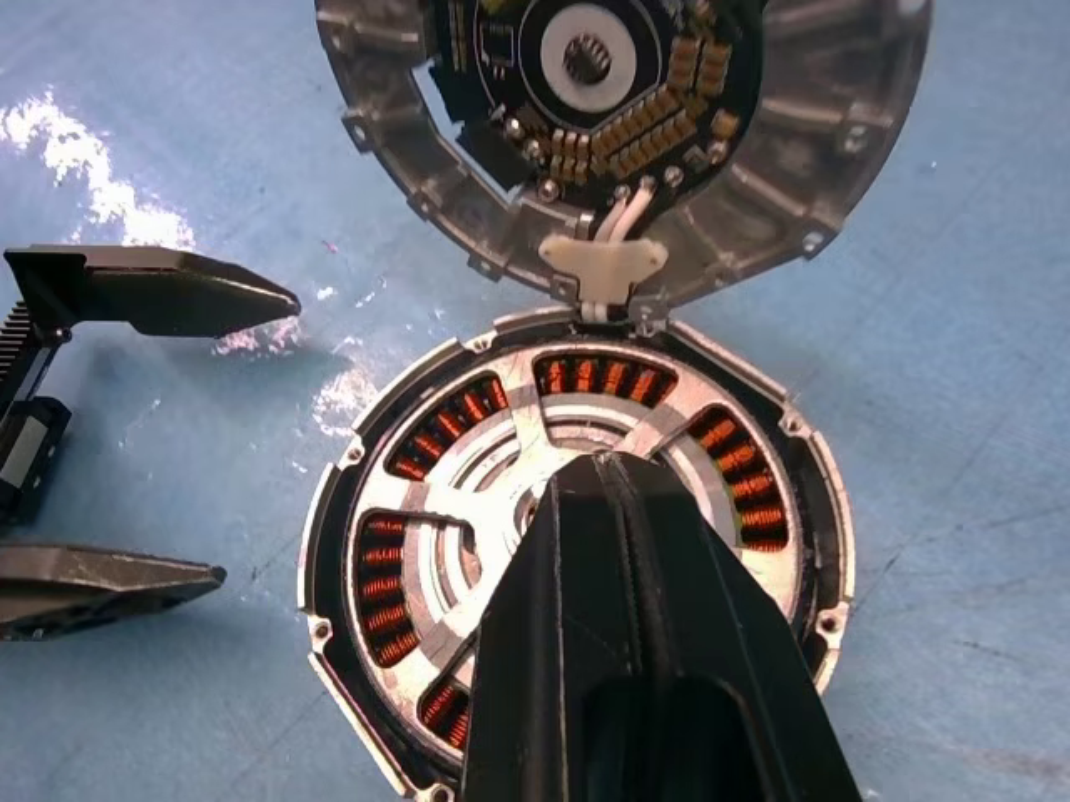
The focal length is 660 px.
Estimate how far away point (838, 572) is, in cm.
11.6
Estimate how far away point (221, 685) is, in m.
0.16
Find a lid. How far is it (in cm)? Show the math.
Position in the image: (699, 141)
Endpoints: (382, 161), (883, 161)
Span in pixels = 883 − 382 = 501 px
Real span ≈ 8.6 cm
Depth = focal length × real span / span in pixels = 660 × 8.6 / 501 = 11.3 cm
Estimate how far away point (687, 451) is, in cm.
11.9
